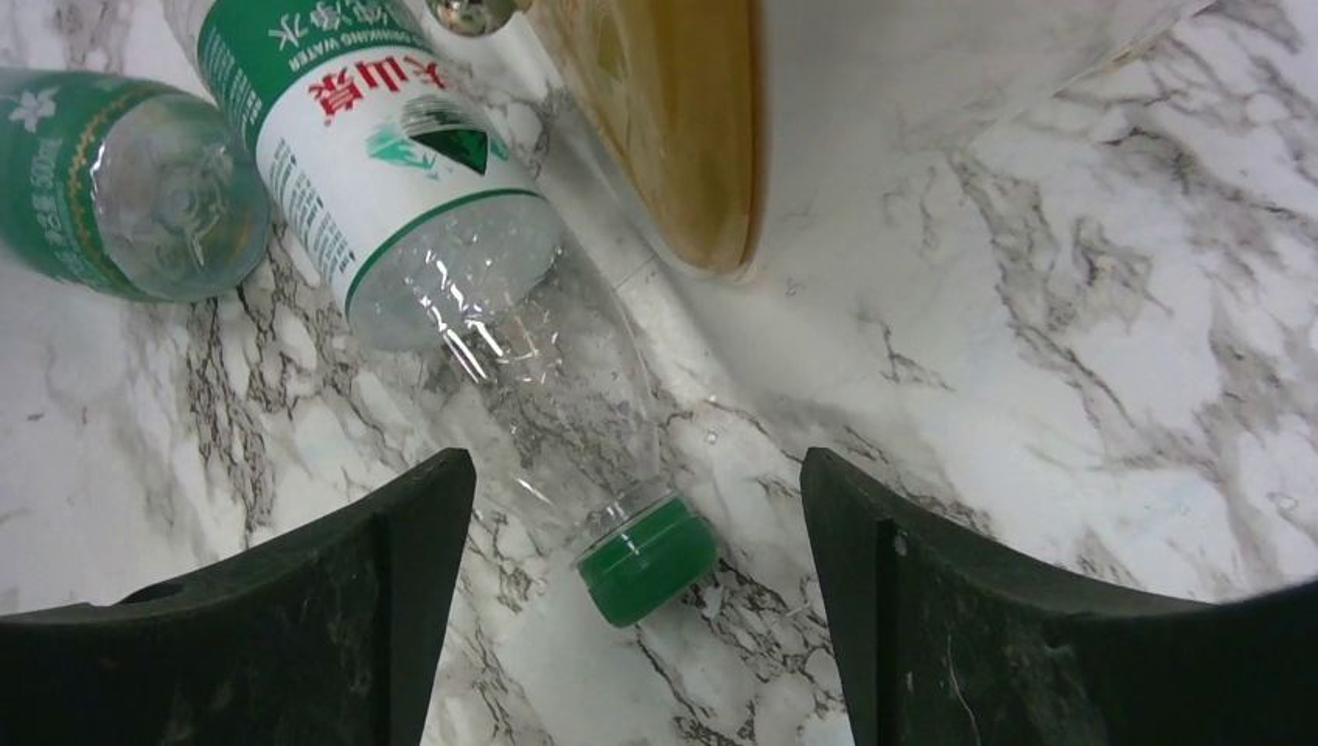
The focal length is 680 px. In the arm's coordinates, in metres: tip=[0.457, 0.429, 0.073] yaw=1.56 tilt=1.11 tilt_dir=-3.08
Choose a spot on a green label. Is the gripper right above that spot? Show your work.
Green label: at (61, 108)
Spot straight below the gripper: (663, 478)
Gap right in the picture: about -0.147 m
Gap up in the picture: about 0.092 m
Picture right, in the arm's axes = (cos(yaw), sin(yaw)) = (cos(1.56), sin(1.56)) = (0.011, 1.000)
Picture up, in the arm's axes = (-sin(yaw), cos(yaw)) = (-1.000, 0.011)
Move = gap right * picture right + gap up * picture up = -0.147 * (0.011, 1.000) + 0.092 * (-1.000, 0.011) = (-0.094, -0.146) m
Goal = tip + move = (0.457, 0.429) + (-0.094, -0.146) = (0.363, 0.283) m
Distance to move = sqrt((-0.094)^2 + (-0.146)^2) = 0.174 m
Lined up (within 0.02 m)? 0.174 >= 0.02, so no
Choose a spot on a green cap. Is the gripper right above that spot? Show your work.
Green cap: at (656, 555)
Spot straight below the gripper: (663, 478)
Gap right in the picture: about 0.004 m
Gap up in the picture: about -0.021 m
Picture right, in the arm's axes = (cos(yaw), sin(yaw)) = (cos(1.56), sin(1.56)) = (0.011, 1.000)
Picture up, in the arm's axes = (-sin(yaw), cos(yaw)) = (-1.000, 0.011)
Move = gap right * picture right + gap up * picture up = 0.004 * (0.011, 1.000) + (-0.021) * (-1.000, 0.011) = (0.021, 0.004) m
Goal = tip + move = (0.457, 0.429) + (0.021, 0.004) = (0.478, 0.433) m
Distance to move = sqrt(0.021^2 + 0.004^2) = 0.021 m
Lined up (within 0.02 m)? 0.021 >= 0.02, so no
